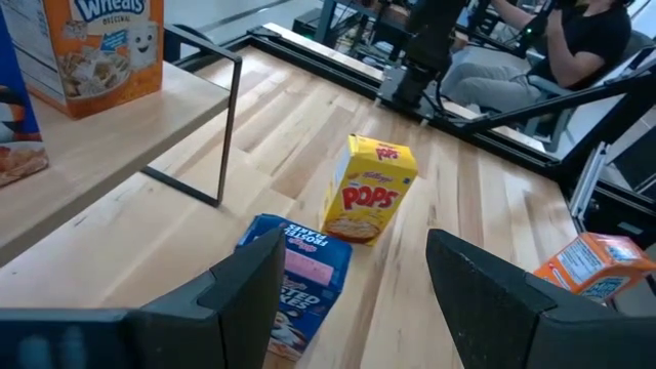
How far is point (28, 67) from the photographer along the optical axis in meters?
0.194

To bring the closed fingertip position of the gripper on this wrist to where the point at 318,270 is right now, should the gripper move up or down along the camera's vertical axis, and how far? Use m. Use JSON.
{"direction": "down", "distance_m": 0.033}

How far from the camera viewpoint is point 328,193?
390 millimetres

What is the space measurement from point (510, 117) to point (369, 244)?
0.448 meters

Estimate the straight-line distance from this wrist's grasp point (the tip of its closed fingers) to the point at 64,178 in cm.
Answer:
16.7

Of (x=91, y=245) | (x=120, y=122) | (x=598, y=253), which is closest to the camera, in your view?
(x=120, y=122)

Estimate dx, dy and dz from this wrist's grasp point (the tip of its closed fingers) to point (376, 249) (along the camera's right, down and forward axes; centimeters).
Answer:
(4.7, 5.7, 29.9)

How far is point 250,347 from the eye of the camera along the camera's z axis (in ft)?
0.243

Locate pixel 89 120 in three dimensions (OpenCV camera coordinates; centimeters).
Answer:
(-15.4, -4.3, 21.1)

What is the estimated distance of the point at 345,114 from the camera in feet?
2.089

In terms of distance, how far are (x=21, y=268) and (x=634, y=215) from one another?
97.6 cm

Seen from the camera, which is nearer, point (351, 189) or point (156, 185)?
point (351, 189)

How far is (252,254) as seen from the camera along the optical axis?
0.276 feet

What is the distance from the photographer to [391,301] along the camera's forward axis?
1.179 ft

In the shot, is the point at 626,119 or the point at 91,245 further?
the point at 626,119

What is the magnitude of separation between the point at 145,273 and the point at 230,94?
179 millimetres

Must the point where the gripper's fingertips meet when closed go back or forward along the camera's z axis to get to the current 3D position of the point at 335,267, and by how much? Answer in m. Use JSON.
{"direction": "forward", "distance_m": 0.105}

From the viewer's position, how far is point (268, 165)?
18.16 inches

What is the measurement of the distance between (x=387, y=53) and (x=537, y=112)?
250.3cm

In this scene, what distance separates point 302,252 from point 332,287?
2.9 centimetres

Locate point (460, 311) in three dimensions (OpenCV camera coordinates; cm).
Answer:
(3.3, 3.1, 8.4)

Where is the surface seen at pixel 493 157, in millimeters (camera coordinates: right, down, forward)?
(343, -63, 695)

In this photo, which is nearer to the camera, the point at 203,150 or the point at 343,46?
the point at 203,150

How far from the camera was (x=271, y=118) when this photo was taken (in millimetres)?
547

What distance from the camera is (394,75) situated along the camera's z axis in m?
0.790

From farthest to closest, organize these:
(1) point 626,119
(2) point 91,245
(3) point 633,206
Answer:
(3) point 633,206, (1) point 626,119, (2) point 91,245

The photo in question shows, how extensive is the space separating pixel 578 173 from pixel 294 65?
63.5 centimetres
